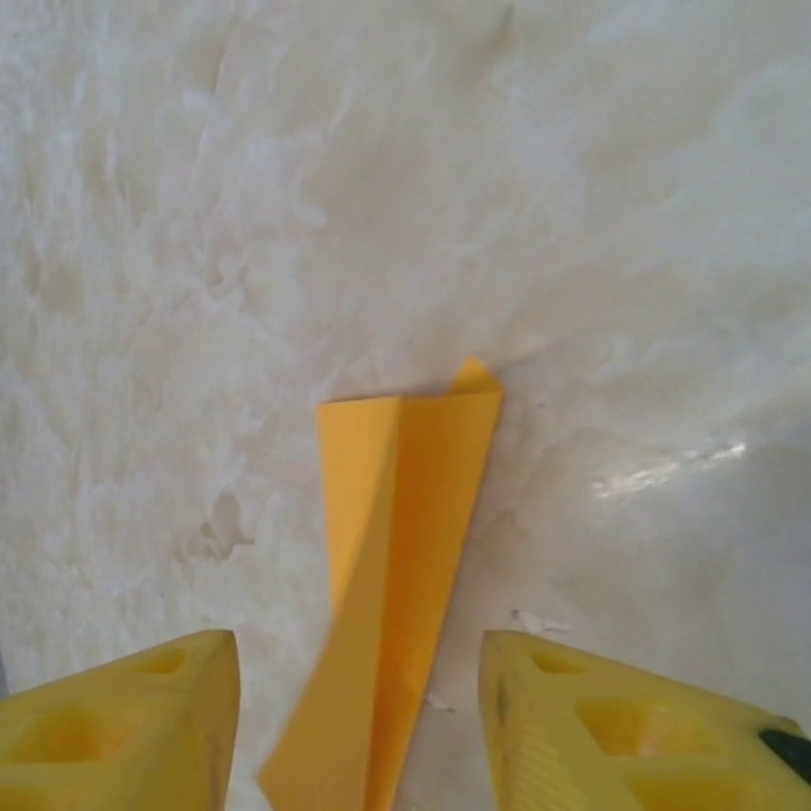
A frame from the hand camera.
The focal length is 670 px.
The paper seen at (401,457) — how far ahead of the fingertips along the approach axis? 99 mm
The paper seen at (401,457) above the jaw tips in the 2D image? yes
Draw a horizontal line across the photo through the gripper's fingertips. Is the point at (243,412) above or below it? above
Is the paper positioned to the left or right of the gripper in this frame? right
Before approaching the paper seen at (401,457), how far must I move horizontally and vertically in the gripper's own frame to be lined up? right by 13 mm, down by 23 mm
